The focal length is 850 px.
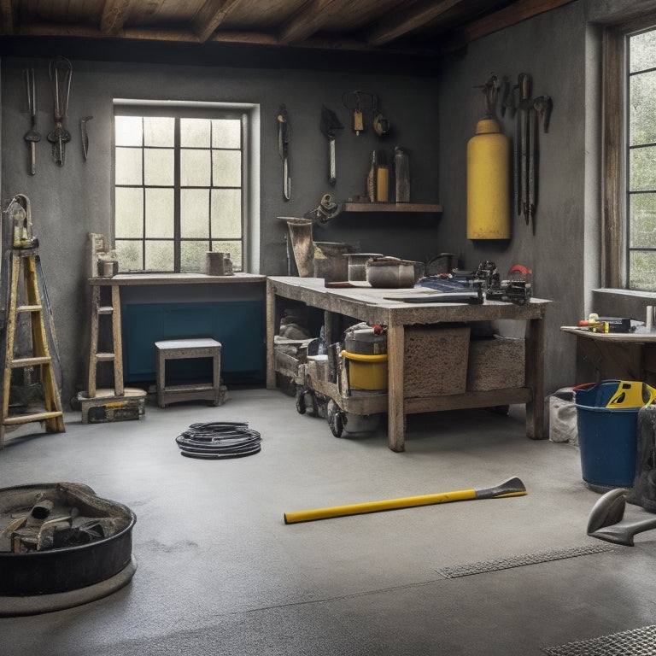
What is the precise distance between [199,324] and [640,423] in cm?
433

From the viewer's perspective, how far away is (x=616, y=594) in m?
3.09

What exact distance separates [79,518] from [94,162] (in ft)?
13.6

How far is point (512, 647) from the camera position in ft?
8.85

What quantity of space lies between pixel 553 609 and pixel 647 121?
387 cm

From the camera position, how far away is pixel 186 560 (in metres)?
3.46

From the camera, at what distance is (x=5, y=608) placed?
297 cm

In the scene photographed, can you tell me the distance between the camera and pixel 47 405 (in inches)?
233

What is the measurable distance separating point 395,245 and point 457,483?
12.7 feet

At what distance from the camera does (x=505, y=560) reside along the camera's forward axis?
3426mm

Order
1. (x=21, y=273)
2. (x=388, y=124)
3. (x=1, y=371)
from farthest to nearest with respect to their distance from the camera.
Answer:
(x=388, y=124) → (x=21, y=273) → (x=1, y=371)

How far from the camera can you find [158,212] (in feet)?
24.7

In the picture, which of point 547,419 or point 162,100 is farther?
point 162,100

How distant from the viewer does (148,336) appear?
732 cm

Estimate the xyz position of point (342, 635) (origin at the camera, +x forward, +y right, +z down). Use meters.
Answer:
(2.77, 0.05, 1.00)

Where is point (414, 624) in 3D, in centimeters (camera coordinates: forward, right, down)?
(285, 29, 100)

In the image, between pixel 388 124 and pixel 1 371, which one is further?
pixel 388 124

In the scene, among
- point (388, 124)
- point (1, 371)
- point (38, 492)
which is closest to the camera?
point (38, 492)

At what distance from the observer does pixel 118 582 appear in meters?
3.16

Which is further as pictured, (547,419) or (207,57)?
(207,57)

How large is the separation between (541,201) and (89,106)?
3748 mm

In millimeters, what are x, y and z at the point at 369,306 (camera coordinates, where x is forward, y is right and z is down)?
(5227, 256, -134)

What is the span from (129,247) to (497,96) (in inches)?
134
